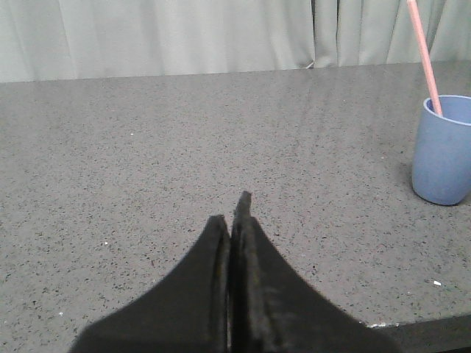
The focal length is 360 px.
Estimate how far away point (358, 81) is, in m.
0.759
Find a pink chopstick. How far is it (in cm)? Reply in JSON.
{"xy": [430, 90], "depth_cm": 38.9}
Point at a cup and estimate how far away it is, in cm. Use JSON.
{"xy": [442, 154], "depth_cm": 37.7}
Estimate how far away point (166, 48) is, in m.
0.783
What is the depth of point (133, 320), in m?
0.061
